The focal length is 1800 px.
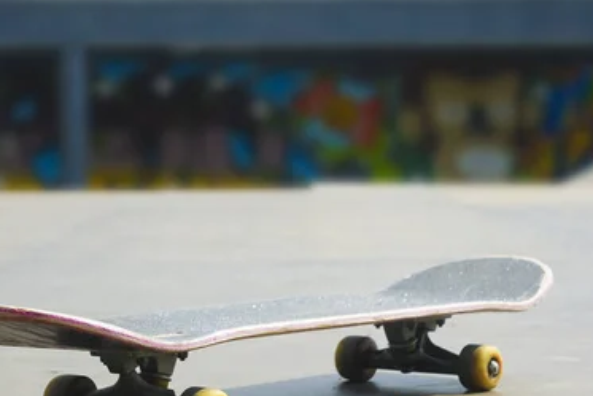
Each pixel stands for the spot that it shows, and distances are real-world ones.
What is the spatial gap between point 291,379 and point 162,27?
2818 centimetres

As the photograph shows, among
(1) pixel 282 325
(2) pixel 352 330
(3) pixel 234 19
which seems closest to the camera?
(1) pixel 282 325

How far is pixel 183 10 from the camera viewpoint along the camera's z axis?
34989 mm

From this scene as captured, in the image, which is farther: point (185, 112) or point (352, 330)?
point (185, 112)

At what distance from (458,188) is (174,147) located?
10146 millimetres

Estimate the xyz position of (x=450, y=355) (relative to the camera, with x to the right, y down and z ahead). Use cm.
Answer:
(60, 62, 706)

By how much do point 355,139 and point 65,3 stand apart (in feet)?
24.1

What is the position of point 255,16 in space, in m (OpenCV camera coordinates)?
(-0.81, -3.56, 35.28)

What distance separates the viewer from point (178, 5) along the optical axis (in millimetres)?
34956

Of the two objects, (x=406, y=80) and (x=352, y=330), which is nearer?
(x=352, y=330)

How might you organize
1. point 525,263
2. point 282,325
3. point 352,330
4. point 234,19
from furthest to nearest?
point 234,19 → point 352,330 → point 525,263 → point 282,325

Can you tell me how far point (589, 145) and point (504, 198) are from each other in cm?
1375

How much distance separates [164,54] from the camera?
38286 millimetres

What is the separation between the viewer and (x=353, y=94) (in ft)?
127

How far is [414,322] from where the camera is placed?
7085mm

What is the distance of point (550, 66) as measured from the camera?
3835 cm

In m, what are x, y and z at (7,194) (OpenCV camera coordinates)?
(-4.62, -0.05, 28.59)

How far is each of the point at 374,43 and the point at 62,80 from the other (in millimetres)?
6281

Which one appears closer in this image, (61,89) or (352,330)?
(352,330)

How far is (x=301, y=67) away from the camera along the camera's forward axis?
38.5m

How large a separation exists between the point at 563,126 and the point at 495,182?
1.90m

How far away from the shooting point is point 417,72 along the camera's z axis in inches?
1519

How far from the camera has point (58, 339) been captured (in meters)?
5.73
